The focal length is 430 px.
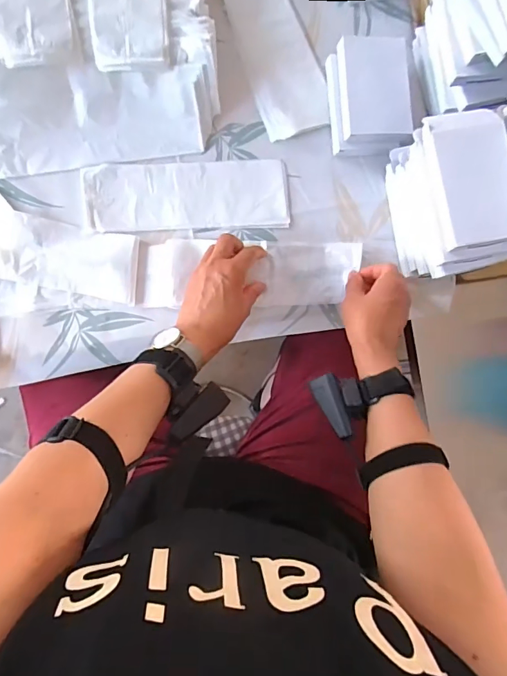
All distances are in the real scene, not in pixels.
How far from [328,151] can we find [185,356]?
34.7 centimetres

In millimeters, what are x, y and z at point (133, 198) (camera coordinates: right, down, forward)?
(-150, -174, 544)

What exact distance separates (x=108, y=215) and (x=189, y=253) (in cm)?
10.9

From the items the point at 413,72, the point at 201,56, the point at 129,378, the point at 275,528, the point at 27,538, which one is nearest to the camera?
the point at 27,538

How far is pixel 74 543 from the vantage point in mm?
333

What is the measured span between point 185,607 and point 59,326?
1.282 ft

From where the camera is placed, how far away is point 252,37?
56.9 centimetres

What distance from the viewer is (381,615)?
0.832 ft

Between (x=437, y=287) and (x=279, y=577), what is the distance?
46.1cm

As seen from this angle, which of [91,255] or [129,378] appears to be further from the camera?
[91,255]

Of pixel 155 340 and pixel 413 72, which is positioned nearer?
pixel 155 340

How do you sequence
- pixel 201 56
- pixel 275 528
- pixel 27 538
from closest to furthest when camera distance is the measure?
pixel 27 538 → pixel 275 528 → pixel 201 56

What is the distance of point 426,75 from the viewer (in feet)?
1.912

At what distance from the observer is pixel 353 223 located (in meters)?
0.582

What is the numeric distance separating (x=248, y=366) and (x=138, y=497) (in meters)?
0.696

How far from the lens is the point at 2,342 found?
52.1 cm

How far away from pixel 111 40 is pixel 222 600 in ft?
1.813

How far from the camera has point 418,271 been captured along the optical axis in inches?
21.91

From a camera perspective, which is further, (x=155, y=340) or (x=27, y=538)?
(x=155, y=340)

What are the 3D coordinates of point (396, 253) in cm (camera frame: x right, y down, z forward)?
(19.1, -11.3, 58.3)

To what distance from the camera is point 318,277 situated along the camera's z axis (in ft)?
1.885

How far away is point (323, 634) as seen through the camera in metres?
0.233

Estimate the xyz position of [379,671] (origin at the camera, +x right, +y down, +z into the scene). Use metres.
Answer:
(0.063, 0.166, 0.216)
